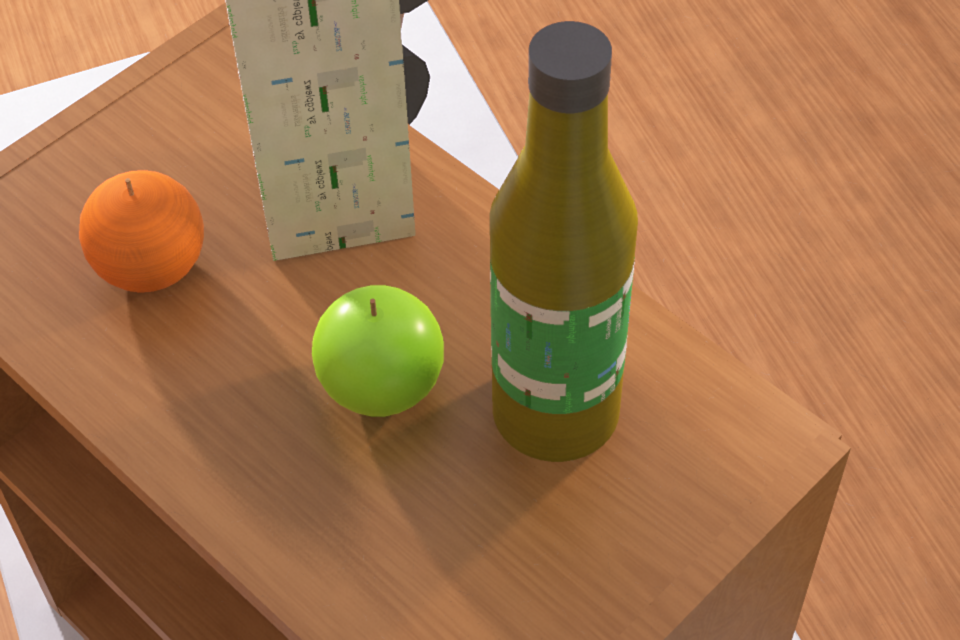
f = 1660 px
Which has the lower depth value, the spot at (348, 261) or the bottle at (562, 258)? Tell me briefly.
Should be the bottle at (562, 258).

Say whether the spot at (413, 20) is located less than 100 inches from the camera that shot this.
yes

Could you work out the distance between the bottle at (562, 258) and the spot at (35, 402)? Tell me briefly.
Approximately 18.6 inches.

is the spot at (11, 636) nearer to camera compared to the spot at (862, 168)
yes

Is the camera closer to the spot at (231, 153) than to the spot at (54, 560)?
yes

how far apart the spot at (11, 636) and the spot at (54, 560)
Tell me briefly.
Looks like 35.9 inches.

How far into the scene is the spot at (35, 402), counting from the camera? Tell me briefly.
Roughly 39.6 inches from the viewpoint.

